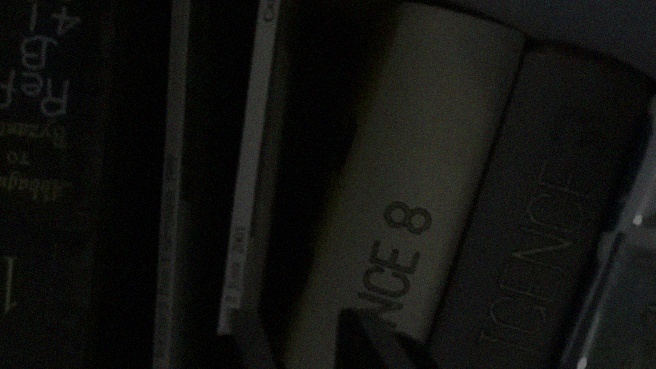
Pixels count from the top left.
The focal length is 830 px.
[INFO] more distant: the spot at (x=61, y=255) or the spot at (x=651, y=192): the spot at (x=651, y=192)
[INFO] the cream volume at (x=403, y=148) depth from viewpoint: 11.1 in
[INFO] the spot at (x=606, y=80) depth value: 11.0 in
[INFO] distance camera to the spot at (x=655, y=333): 10.9 in
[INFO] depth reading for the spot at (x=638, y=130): 11.2 in
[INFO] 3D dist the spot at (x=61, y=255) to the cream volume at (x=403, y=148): 4.7 in
